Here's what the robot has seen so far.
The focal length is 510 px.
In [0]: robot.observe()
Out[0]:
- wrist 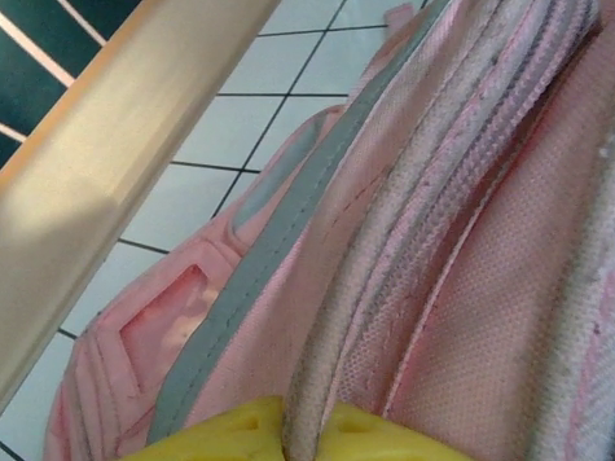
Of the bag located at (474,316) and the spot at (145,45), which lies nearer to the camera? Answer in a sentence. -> For the bag located at (474,316) versus the spot at (145,45), closer to the camera is the bag located at (474,316).
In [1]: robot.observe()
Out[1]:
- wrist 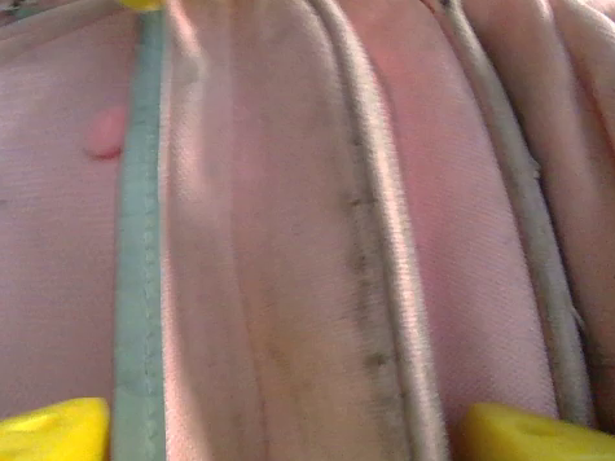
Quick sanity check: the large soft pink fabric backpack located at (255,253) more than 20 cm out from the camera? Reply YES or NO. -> NO
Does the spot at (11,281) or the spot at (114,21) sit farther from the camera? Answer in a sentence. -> Of the two, the spot at (11,281) and the spot at (114,21), the farther is the spot at (114,21).
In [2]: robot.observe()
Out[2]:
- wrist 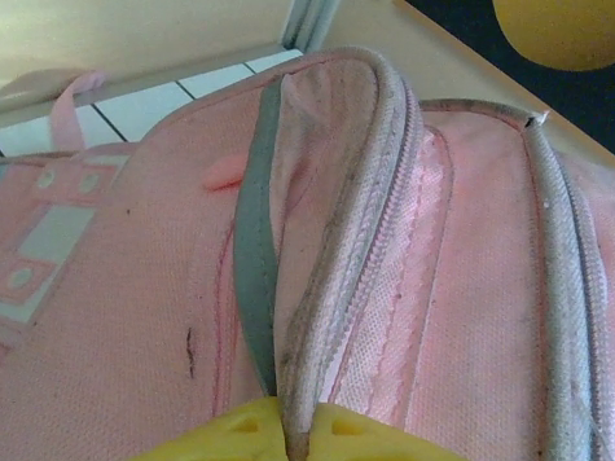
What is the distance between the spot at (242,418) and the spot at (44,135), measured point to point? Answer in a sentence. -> The spot at (242,418) and the spot at (44,135) are 42.7 cm apart.
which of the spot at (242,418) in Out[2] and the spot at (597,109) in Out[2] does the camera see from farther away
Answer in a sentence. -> Depth comparison of the spot at (242,418) in Out[2] and the spot at (597,109) in Out[2]: the farther is the spot at (597,109) in Out[2].
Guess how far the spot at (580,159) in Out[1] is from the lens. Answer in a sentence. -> Measured from the camera, the spot at (580,159) in Out[1] is 9.8 cm away.
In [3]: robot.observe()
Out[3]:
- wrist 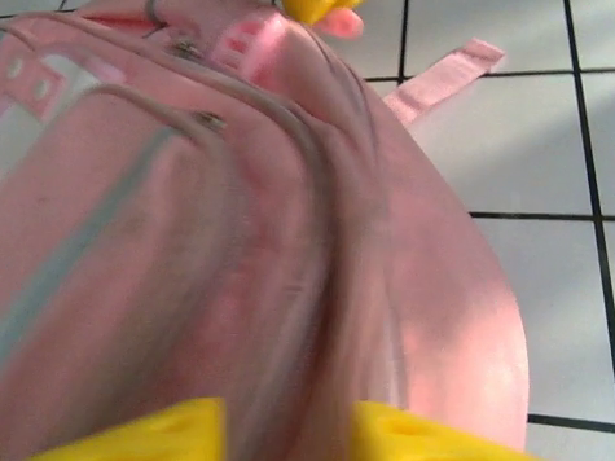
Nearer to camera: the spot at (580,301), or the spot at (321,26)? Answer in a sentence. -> Comparing how far the spot at (580,301) and the spot at (321,26) are from the camera, the nearer is the spot at (580,301).
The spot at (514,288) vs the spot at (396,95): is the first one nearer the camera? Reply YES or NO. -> YES
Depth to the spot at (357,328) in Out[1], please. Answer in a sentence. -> Along the camera's viewing axis, the spot at (357,328) in Out[1] is 8.9 cm out.
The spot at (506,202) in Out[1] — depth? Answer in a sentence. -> The camera sees the spot at (506,202) in Out[1] at a depth of 9.8 cm.
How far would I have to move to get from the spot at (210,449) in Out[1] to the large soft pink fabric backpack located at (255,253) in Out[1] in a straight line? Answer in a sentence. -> From the spot at (210,449) in Out[1] to the large soft pink fabric backpack located at (255,253) in Out[1] it is 3.8 cm.
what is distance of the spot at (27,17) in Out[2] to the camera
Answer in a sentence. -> As far as I can tell, the spot at (27,17) in Out[2] is 40.8 cm from the camera.
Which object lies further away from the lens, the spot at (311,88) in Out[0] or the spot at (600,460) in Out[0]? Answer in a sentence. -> Looking at the spot at (311,88) in Out[0] and the spot at (600,460) in Out[0], the one further back is the spot at (311,88) in Out[0].
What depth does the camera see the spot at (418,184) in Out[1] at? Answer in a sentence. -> The spot at (418,184) in Out[1] sits 10.5 cm from the camera.
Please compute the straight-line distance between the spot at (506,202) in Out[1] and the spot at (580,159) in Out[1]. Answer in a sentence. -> The segment joining the spot at (506,202) in Out[1] and the spot at (580,159) in Out[1] has a length of 1.6 cm.
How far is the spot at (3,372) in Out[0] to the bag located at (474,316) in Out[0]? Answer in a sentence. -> Measured in 3D, the distance from the spot at (3,372) in Out[0] to the bag located at (474,316) in Out[0] is 47.9 cm.
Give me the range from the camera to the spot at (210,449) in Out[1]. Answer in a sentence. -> The spot at (210,449) in Out[1] appears at a camera distance of 9.0 cm.
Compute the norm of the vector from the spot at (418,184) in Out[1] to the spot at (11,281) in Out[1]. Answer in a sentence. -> From the spot at (418,184) in Out[1] to the spot at (11,281) in Out[1] it is 10.0 cm.
